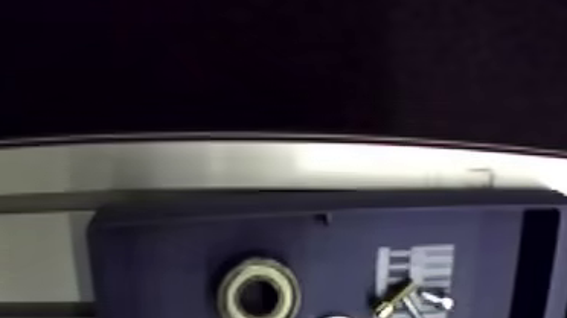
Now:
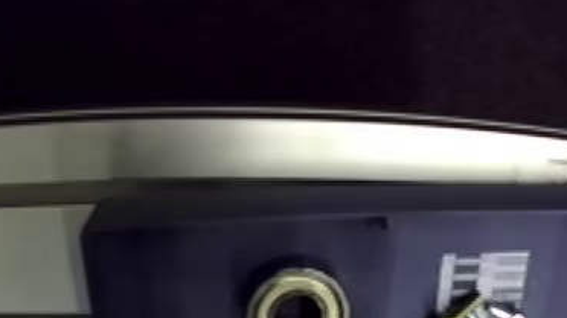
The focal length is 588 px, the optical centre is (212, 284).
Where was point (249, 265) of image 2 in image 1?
[220, 258]
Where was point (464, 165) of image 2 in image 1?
[395, 174]
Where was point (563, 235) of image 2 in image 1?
[484, 230]
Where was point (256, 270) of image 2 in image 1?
[226, 260]
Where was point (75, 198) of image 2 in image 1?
[79, 205]
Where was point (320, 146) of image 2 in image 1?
[276, 162]
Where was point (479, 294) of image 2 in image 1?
[412, 281]
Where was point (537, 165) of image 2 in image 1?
[458, 173]
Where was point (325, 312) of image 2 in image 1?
[281, 294]
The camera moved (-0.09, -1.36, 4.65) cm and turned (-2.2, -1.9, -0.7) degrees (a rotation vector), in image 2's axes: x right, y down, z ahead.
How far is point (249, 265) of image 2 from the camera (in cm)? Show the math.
In image 1: (220, 258)
Lens distortion: small
Corrected for the turn = (220, 258) rotated by (2.2, 1.9, 0.7) degrees = (240, 236)
Parallax in y = 236 - 265 = -29 px
Pixels from centre = 236 - 284 = -48 px
Depth = (focal length * move down - pixels from centre * move ahead) / parallax = (588 * (-1.36) - (-48) * 4.65) / (-29) = (-799.68 - (-223.2)) / (-29) = -576.48 / (-29) = 19.9 cm
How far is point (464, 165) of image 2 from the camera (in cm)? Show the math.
In image 1: (395, 174)
Lens distortion: too large to triangulate
Depth ≈ 18.3 cm
